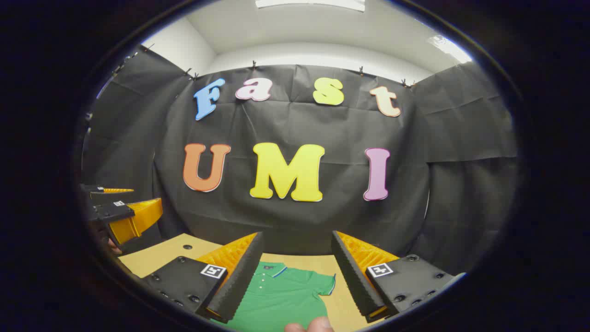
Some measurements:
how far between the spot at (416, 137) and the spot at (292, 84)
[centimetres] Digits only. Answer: 91.4
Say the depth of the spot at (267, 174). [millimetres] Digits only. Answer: 705
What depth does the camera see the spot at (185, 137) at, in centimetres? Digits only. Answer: 66.4
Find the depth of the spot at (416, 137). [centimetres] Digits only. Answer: 71.8
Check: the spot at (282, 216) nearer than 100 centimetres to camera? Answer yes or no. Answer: Yes
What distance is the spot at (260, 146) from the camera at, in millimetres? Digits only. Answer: 726
